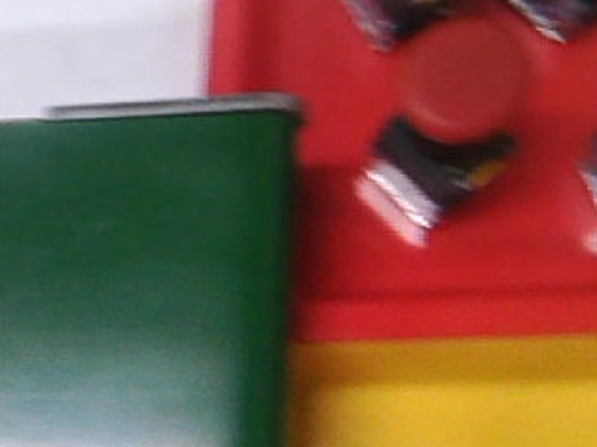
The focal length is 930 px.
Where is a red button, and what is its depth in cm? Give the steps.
Pixel: (467, 69)
Edge pixels: (402, 82), (525, 82)
Apparent size = 525 - 402 = 123 px
Actual size ≈ 3.4 cm
Depth = focal length · actual size / apparent size = 930 · 3.4 / 123 = 25.7 cm
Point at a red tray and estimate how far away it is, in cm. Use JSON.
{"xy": [505, 268], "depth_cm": 32.9}
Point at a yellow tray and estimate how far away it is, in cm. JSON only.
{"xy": [533, 429], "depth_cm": 31.8}
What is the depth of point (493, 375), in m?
0.317
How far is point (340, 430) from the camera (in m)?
0.327
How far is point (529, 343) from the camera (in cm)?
29.6
